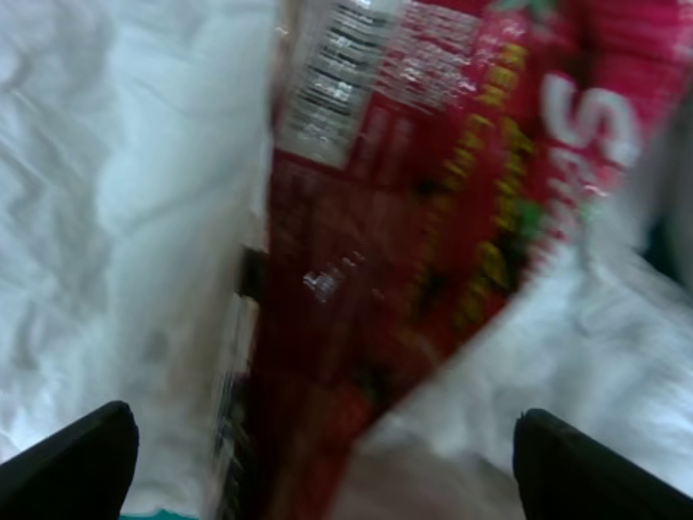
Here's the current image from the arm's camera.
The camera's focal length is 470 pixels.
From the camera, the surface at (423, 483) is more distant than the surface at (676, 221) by 1.2 in.
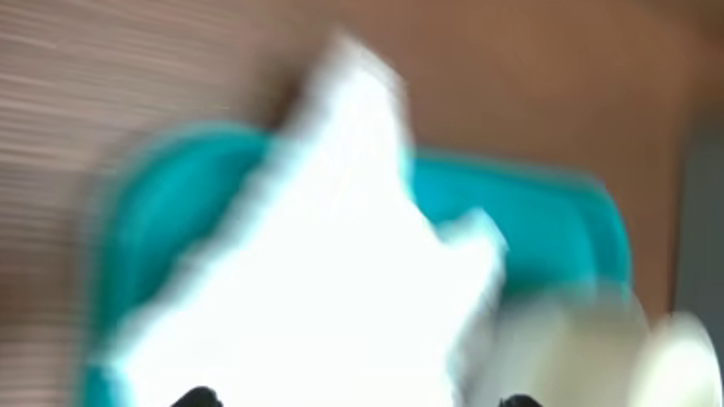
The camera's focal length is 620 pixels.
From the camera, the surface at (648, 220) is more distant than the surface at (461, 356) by 4.4 in.
